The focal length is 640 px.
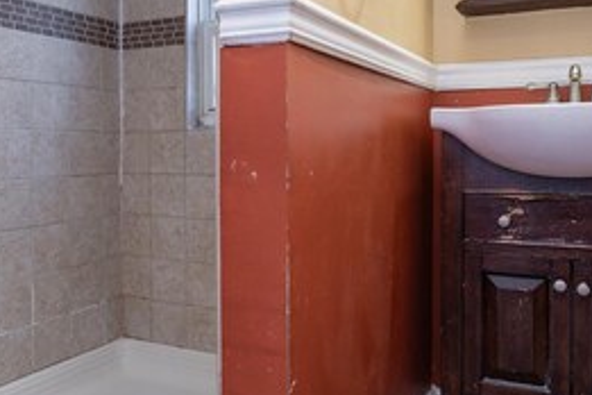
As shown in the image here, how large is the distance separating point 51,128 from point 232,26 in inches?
53.4

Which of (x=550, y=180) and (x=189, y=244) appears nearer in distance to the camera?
(x=550, y=180)

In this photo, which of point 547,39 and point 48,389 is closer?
point 547,39

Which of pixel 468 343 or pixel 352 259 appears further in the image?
pixel 468 343

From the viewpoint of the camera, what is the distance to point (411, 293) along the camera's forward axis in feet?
5.84

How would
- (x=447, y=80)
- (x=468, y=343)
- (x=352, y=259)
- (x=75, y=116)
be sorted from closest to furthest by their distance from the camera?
1. (x=352, y=259)
2. (x=468, y=343)
3. (x=447, y=80)
4. (x=75, y=116)

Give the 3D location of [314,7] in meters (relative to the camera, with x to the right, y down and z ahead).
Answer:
(0.03, -0.32, 1.08)

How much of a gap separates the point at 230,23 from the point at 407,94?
2.41 ft

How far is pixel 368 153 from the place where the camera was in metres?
1.40

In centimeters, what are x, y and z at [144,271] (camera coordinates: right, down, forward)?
(-59, 28, 247)

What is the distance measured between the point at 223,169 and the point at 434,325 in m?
1.16

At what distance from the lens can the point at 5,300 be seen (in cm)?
205

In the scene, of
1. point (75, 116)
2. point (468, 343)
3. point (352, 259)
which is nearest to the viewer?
point (352, 259)

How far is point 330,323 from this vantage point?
1224 mm

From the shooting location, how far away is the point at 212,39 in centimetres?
234

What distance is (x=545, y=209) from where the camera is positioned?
153 cm

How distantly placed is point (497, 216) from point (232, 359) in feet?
2.56

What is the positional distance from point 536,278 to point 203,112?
131cm

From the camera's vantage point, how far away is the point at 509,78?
1838 millimetres

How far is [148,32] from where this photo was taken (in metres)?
2.41

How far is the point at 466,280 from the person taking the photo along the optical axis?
1.61 m

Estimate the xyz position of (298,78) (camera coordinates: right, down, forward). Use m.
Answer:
(0.00, -0.20, 1.07)

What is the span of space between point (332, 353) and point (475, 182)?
598mm
